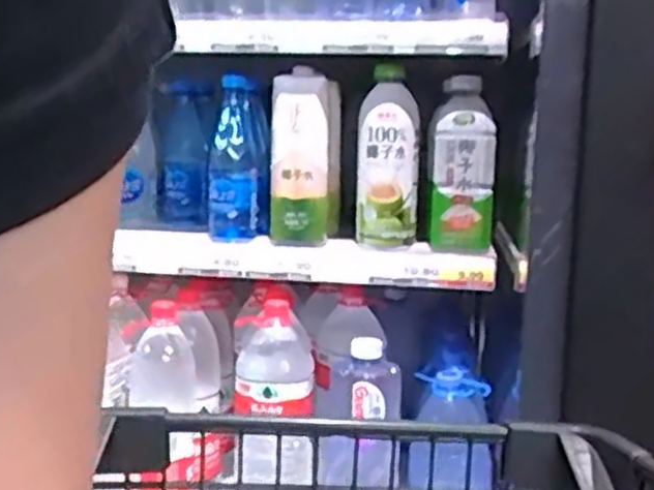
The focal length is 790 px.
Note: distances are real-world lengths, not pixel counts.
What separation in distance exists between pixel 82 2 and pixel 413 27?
2.911 feet

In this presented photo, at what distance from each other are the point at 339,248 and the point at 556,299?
1.193ft

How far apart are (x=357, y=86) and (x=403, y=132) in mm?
109

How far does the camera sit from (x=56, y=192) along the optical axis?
0.188 meters

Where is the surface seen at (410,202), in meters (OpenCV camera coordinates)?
(0.117, -0.060, 1.106)

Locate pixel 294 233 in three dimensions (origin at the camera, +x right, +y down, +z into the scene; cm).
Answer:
(-4.5, -1.6, 109.1)

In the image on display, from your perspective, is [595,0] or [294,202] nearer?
[595,0]

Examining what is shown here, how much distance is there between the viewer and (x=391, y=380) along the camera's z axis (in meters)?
1.009

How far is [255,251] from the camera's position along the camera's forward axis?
1109 mm

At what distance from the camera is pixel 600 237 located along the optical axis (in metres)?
0.758

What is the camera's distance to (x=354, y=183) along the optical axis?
3.696 ft

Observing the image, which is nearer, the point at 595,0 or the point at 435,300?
the point at 595,0

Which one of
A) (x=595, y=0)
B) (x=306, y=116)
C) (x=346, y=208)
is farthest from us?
(x=346, y=208)

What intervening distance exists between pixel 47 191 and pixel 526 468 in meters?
0.404

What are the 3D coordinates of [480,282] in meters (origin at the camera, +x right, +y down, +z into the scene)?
(0.202, 0.050, 1.034)

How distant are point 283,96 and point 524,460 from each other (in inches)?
27.66

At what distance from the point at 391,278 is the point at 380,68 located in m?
0.299

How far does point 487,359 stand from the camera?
1516mm

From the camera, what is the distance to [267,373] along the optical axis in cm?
103.0

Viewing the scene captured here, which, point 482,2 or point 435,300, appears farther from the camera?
point 435,300

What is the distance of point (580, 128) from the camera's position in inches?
29.88

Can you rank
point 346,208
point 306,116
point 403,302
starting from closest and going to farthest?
1. point 306,116
2. point 346,208
3. point 403,302

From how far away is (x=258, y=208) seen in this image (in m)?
1.134
